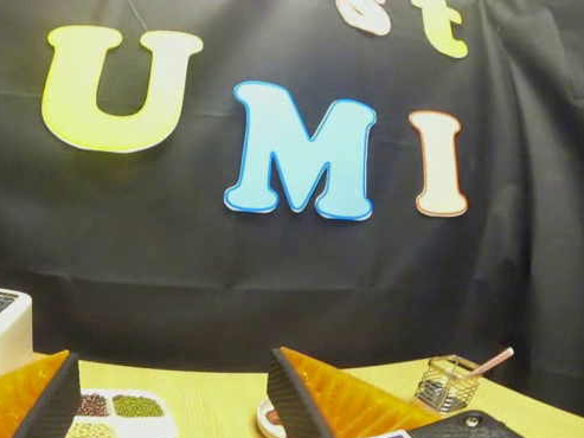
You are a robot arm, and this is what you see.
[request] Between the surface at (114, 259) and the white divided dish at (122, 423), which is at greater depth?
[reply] surface at (114, 259)
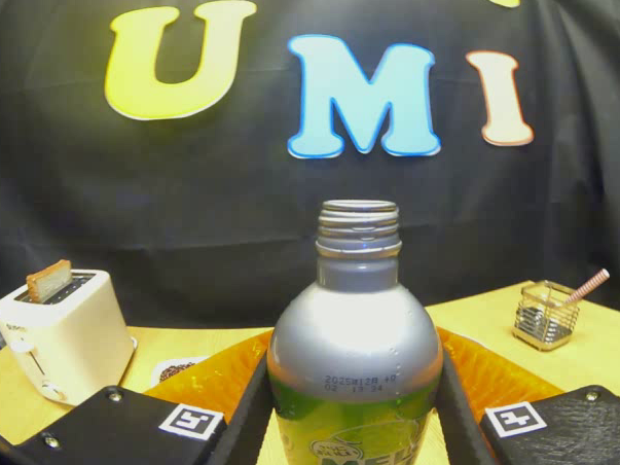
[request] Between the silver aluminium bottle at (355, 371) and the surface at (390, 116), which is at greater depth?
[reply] surface at (390, 116)
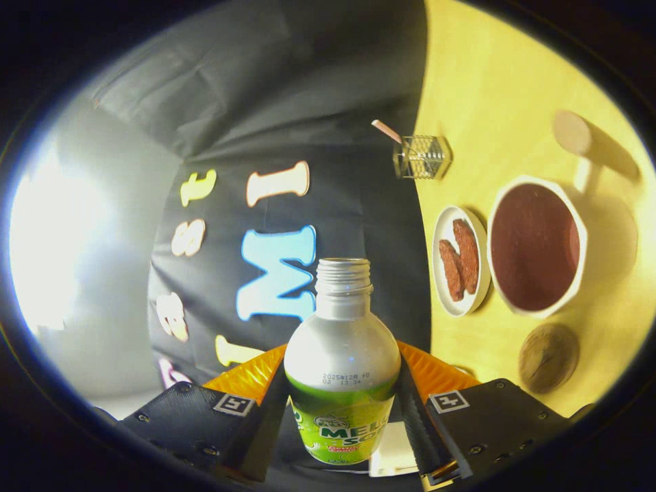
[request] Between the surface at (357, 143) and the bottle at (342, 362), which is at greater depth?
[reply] surface at (357, 143)
